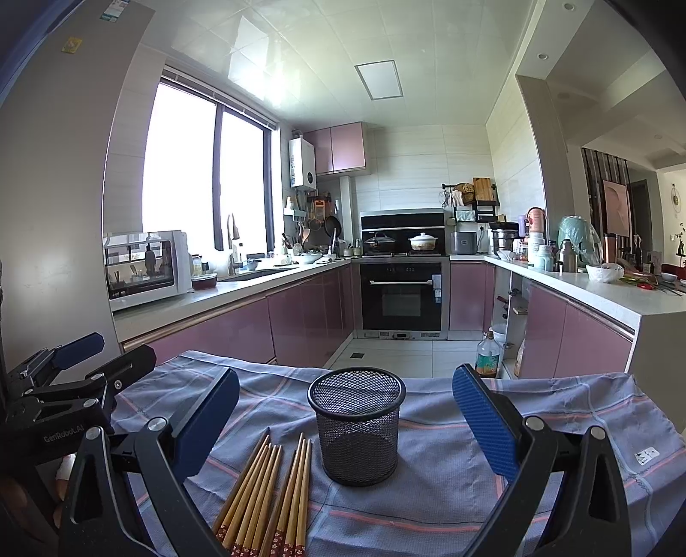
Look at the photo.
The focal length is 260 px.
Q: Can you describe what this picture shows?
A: A kitchen with pinkish-purple cabinets is seen behind a cloth-covered table holding wooden chopsticks and a black mesh cup, with black and blue robot grippers on either side.
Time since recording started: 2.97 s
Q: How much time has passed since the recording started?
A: 2.97 s have passed since the recording started.
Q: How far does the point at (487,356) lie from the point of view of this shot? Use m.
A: 1.53 metres
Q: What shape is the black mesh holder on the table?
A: Cylindrical, open at the top
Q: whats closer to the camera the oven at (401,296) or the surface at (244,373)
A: the surface at (244,373)
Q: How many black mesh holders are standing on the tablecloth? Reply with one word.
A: One
